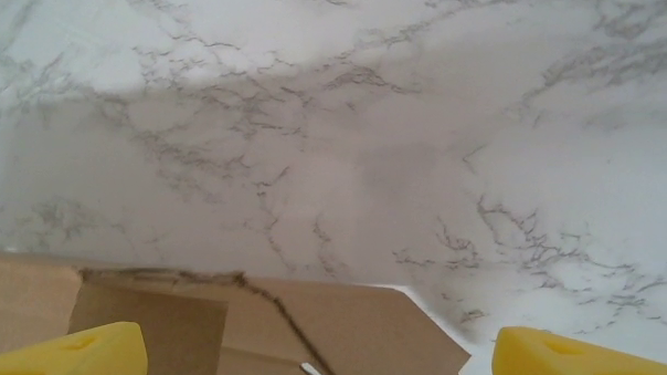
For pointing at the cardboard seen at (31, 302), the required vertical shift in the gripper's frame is down.
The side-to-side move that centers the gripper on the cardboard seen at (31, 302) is 0.095 m left.
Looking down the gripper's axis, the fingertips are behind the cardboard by 0.041 m.
